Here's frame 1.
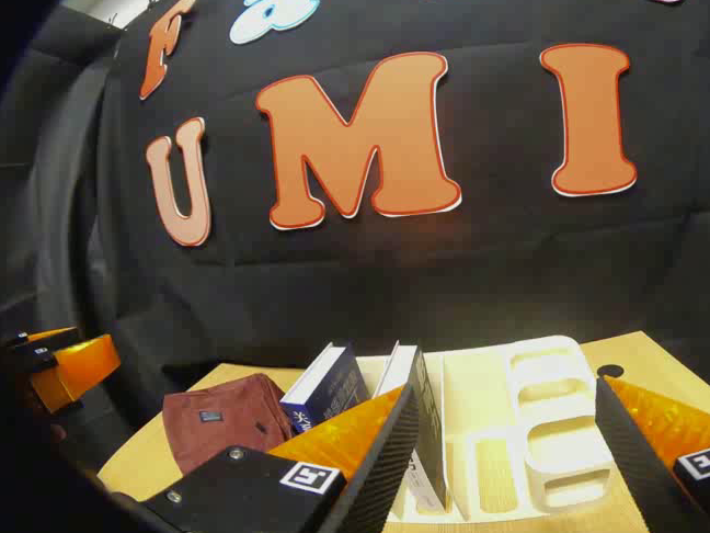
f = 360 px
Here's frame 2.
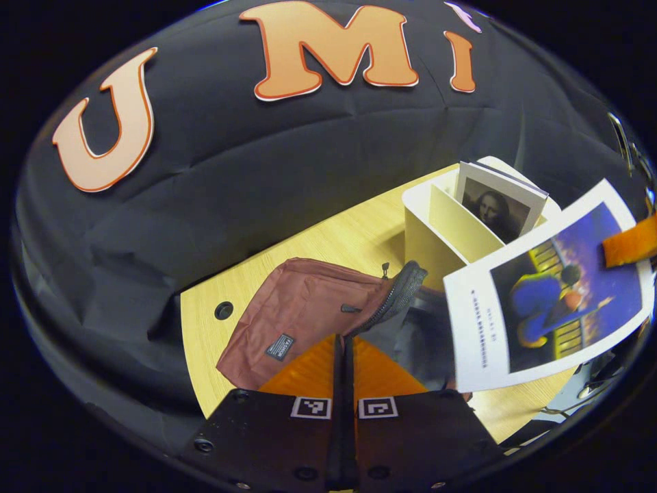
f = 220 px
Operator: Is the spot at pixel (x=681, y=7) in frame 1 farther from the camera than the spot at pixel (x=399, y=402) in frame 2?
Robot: yes
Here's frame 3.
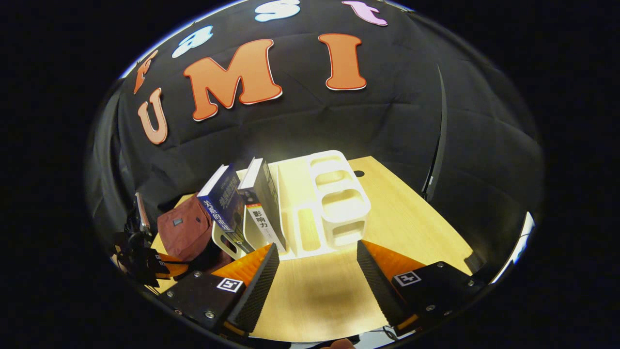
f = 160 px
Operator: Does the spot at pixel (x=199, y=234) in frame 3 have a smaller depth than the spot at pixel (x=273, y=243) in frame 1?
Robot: yes
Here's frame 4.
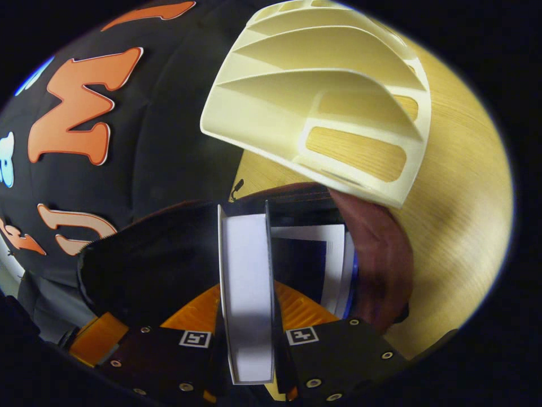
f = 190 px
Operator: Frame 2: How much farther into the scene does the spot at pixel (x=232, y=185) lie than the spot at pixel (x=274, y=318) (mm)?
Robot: 53
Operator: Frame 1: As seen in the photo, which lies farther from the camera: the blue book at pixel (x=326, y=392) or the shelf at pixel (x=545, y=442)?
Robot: blue book
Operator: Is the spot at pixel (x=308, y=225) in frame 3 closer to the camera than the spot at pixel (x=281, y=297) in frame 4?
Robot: no
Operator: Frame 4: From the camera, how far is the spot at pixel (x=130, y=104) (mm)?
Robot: 258
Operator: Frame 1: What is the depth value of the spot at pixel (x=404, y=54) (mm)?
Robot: 475
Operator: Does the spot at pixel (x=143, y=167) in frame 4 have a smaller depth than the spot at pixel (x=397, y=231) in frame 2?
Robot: yes
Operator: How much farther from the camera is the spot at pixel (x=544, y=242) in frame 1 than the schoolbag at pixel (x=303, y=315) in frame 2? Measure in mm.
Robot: 194
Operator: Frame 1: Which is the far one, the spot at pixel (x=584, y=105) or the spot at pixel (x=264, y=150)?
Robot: spot at pixel (x=264, y=150)
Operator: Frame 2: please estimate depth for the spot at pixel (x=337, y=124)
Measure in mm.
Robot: 396
